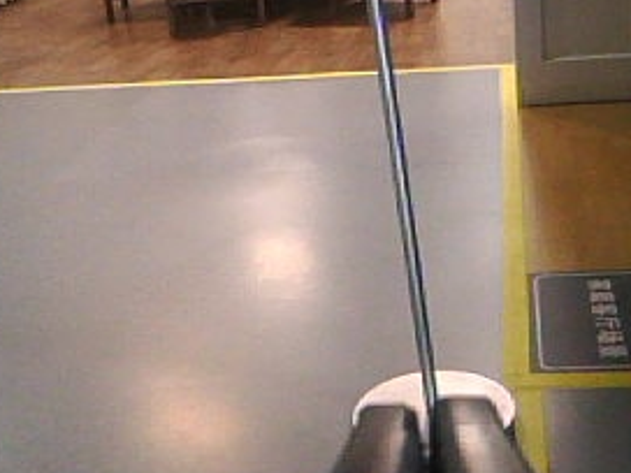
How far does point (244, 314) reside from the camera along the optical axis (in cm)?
246.5

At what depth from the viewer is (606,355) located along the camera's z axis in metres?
2.107

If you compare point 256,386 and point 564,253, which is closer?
point 256,386

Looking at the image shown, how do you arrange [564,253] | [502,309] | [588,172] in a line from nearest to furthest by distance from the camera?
[502,309]
[564,253]
[588,172]

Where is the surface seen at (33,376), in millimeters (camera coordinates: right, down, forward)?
(-543, 271, 2319)

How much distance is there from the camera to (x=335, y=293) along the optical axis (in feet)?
8.251

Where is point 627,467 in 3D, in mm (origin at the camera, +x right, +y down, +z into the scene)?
(477, 354, 1748)

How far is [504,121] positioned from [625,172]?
2.072 ft

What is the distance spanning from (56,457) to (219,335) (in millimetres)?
476

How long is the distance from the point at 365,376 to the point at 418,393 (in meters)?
0.204

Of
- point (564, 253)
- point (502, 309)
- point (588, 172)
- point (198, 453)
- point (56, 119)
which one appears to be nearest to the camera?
point (198, 453)

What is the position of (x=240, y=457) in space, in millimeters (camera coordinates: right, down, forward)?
(-123, 365, 1939)

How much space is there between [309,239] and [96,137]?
132.3 centimetres

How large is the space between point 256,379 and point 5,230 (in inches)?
47.45

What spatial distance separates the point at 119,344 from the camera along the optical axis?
2.400 metres

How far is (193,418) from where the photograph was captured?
2.079 m

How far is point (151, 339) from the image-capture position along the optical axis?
2407mm

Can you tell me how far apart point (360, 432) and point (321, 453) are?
183.3cm

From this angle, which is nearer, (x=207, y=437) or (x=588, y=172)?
(x=207, y=437)

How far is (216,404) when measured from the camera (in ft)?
6.939

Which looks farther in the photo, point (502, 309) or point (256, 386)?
point (502, 309)

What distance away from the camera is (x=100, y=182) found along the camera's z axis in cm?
344.5

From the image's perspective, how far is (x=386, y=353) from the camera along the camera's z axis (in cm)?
222.2
